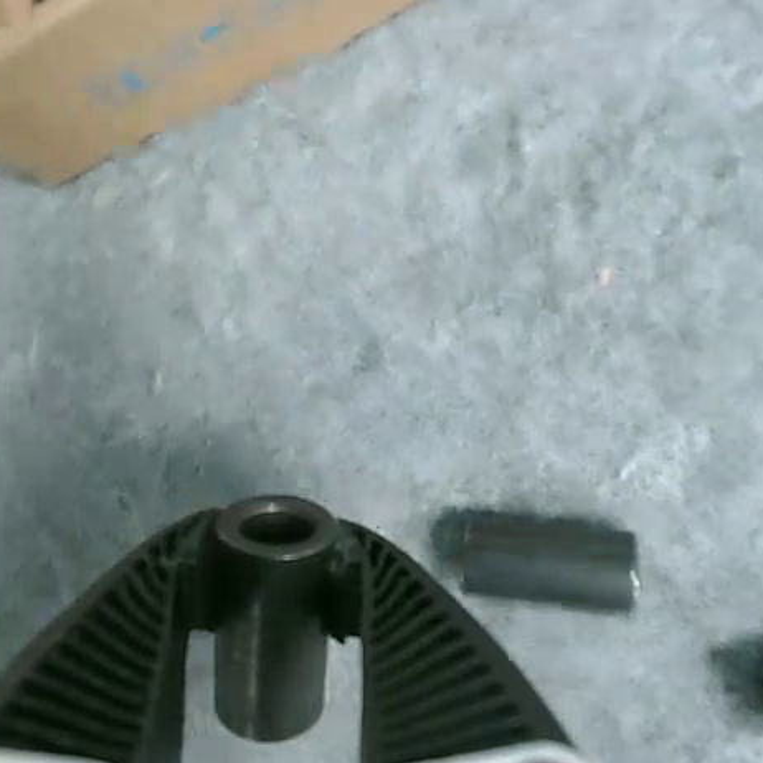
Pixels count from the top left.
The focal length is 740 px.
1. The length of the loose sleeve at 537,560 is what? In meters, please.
0.033 meters.
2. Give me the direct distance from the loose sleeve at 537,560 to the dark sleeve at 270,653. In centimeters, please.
6.4 centimeters.
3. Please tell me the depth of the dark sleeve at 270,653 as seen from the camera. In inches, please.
4.4 inches.
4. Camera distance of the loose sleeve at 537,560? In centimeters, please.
14.9 centimeters.
